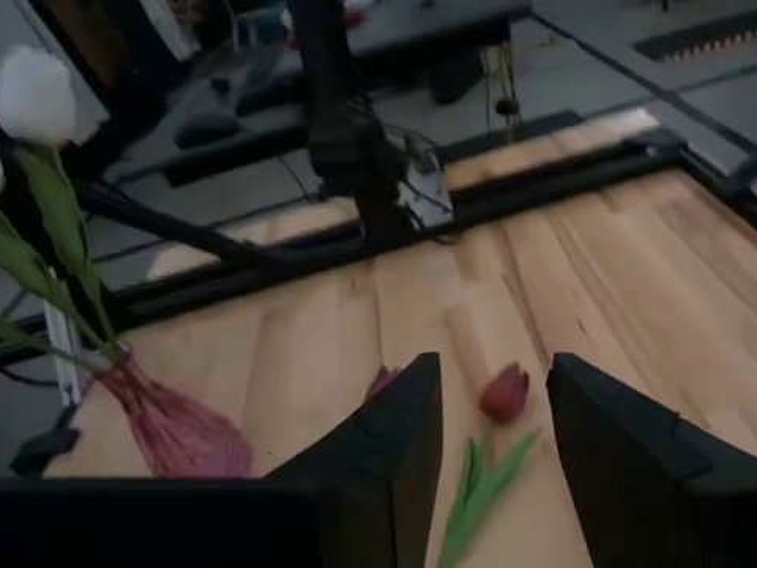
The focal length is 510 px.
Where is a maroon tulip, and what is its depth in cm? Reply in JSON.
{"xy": [505, 392], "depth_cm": 38.7}
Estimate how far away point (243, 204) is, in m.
2.530
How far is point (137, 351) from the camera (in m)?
0.583
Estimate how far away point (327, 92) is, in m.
0.522
